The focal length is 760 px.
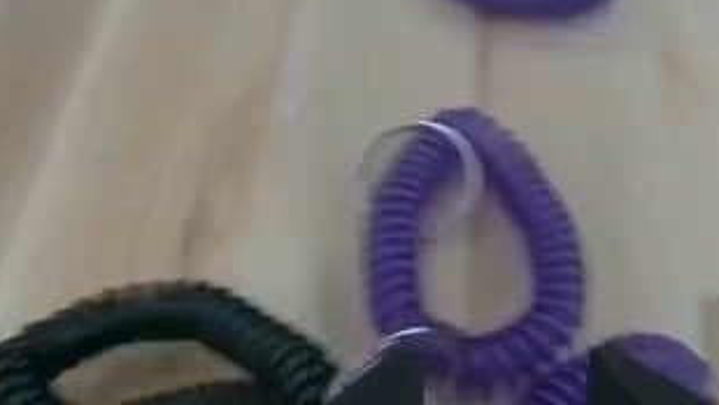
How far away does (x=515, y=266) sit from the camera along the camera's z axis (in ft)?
0.458

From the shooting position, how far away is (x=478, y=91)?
168 mm

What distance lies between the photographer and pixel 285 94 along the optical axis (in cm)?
16.9

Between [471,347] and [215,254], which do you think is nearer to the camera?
[471,347]

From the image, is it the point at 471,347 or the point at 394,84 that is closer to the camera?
the point at 471,347

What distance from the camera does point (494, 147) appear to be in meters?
0.149

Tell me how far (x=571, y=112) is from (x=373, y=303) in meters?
0.066

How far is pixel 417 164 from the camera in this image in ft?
0.484

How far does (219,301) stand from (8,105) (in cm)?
7.5

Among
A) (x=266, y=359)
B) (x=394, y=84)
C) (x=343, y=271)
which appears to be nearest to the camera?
(x=266, y=359)

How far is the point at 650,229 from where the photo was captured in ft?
0.478

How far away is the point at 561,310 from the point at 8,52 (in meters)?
0.134

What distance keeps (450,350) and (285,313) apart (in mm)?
32

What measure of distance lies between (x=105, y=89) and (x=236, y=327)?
0.240 ft

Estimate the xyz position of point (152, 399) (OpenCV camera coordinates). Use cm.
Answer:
(-3.2, 3.1, 12.1)

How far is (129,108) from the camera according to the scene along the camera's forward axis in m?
0.168

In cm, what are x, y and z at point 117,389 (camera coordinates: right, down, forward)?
(-4.1, 3.2, 13.1)

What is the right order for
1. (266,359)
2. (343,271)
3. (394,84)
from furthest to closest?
1. (394,84)
2. (343,271)
3. (266,359)

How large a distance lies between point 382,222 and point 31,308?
0.213 feet

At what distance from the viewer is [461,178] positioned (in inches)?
5.92

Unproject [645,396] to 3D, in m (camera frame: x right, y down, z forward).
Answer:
(0.033, 0.023, 0.083)

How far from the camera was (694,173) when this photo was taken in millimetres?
153
